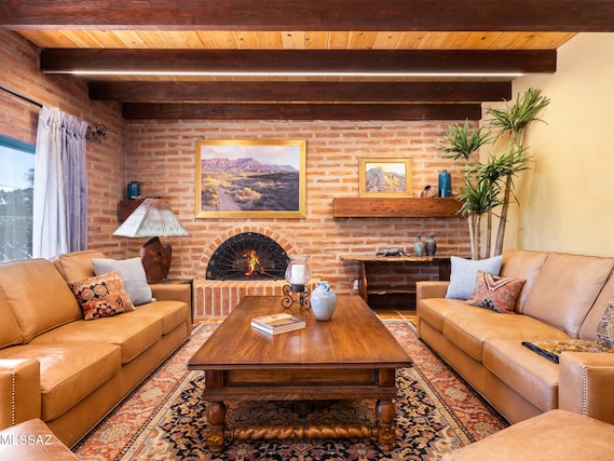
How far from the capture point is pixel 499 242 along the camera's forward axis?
3.77m

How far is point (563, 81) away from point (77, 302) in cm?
441

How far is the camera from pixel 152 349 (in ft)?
8.39

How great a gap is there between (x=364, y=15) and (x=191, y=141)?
3041 mm

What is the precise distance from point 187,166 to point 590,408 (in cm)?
460

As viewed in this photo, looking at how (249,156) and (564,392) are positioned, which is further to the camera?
(249,156)

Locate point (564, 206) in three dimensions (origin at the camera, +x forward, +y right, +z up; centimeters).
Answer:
(319, 228, 21)

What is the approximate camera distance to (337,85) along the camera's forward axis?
3.99 meters

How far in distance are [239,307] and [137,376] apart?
818mm

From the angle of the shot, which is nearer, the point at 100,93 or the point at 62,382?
the point at 62,382

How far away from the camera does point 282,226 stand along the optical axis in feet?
15.7

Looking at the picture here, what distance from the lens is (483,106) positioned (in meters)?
4.61

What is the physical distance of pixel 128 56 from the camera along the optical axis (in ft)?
10.5

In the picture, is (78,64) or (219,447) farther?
(78,64)

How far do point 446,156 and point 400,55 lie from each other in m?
1.87

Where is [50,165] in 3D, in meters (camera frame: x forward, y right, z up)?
(3.21, -2.34, 0.59)

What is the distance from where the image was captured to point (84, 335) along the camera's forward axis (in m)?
2.16

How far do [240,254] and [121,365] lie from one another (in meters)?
2.73

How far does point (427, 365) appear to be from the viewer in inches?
110

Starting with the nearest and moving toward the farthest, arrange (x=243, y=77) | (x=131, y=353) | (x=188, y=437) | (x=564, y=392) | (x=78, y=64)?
(x=564, y=392) → (x=188, y=437) → (x=131, y=353) → (x=78, y=64) → (x=243, y=77)

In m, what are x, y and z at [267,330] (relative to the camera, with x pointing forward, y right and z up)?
(2.10, -0.24, -0.59)

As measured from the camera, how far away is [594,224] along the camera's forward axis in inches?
113

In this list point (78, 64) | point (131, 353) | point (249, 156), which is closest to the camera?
point (131, 353)
